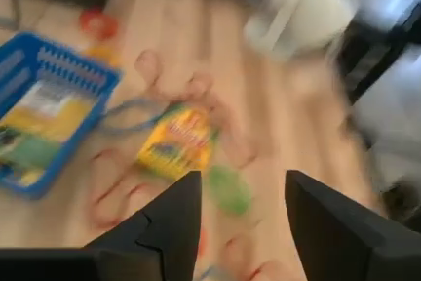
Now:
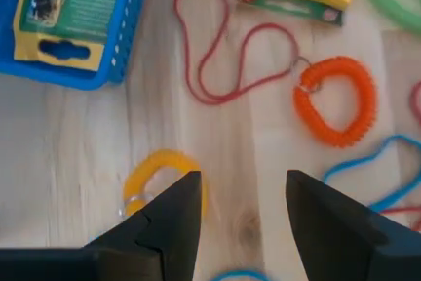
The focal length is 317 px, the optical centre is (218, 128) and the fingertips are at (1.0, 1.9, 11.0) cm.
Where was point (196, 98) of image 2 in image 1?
[88, 219]
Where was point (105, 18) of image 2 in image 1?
[45, 157]
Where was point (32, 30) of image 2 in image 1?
out of view
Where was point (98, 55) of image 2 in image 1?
[37, 175]
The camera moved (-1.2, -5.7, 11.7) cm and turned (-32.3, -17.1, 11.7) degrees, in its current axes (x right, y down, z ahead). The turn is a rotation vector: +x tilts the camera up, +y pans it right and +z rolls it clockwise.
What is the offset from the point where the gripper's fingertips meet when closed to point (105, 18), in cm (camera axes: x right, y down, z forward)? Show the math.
Same point in image 1: (45, 157)
Lens distortion: small
Without the rotation = (45, 157) rotated by (32.3, 17.1, -11.7) degrees = (136, 0)
Parallax in x = 136 - 105 = 31 px
Pixels from centre = 136 - 218 = -82 px
Depth = (focal length · move right - pixels from centre · move ahead) / parallax = (317 · (-1.2) - (-82) · 11.7) / 31 = (-380.4 - (-959.4)) / 31 = 579 / 31 = 18.7 cm
Right of the camera = (x - centre x) · depth / focal length = (105 - 218) · 18.7 / 317 = -6.7 cm
Down from the camera = (y - centre y) · depth / focal length = (18 - 128) · 18.7 / 317 = -6.5 cm
From the fingertips = (right, down, depth) - fingertips = (-6.7, -6.5, 18.7) - (1.0, 1.9, 11.0) = (-7.7, -8.4, 7.7) cm
Would the fingertips close on that exact spot? no
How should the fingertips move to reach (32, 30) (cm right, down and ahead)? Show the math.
Same point in image 1: out of view, so can't triangulate
Depth ≈ 18.9 cm
Right of the camera = (x - centre x) · depth / focal length = (32 - 218) · 18.9 / 317 = -11.1 cm
Down from the camera = (y - centre y) · depth / focal length = (30 - 128) · 18.9 / 317 = -5.8 cm
From the fingertips = (right, down, depth) - fingertips = (-11.1, -5.8, 18.9) - (1.0, 1.9, 11.0) = (-12.1, -7.7, 7.9) cm
Would the fingertips close on that exact spot? no
